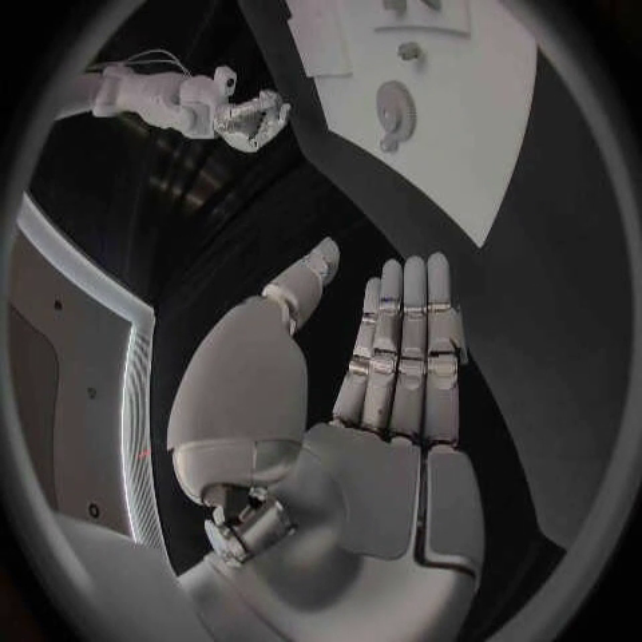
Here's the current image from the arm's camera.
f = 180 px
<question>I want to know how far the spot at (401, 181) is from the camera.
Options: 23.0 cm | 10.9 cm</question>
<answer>23.0 cm</answer>
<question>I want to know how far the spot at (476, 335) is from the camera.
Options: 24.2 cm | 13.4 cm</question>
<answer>24.2 cm</answer>
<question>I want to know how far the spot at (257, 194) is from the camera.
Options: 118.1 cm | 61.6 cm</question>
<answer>118.1 cm</answer>
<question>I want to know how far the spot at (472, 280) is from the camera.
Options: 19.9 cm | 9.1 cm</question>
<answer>19.9 cm</answer>
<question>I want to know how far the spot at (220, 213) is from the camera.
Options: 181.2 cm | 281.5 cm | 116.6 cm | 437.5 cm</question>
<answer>116.6 cm</answer>
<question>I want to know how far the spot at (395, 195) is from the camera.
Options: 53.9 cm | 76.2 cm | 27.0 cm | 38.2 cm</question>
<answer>27.0 cm</answer>
